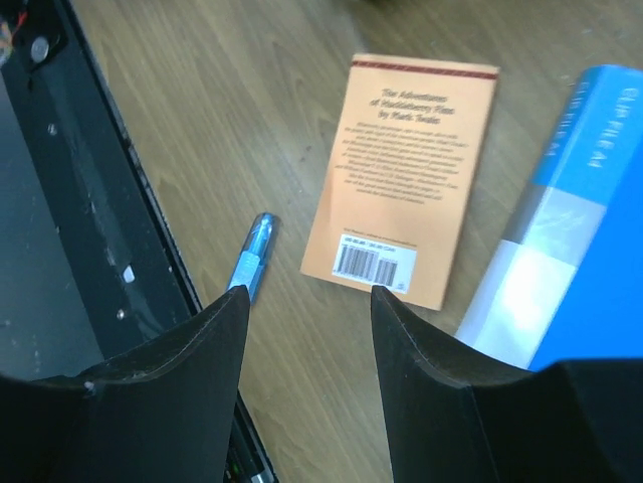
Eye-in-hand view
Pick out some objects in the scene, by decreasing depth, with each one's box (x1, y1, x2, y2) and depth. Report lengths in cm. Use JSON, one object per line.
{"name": "black metal frame", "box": [2, 0, 276, 481], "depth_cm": 40.7}
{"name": "blue marker", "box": [228, 213, 278, 304], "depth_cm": 34.2}
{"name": "orange paperback book", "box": [301, 54, 498, 309], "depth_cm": 28.8}
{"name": "blue binder", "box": [456, 65, 643, 370], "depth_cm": 25.2}

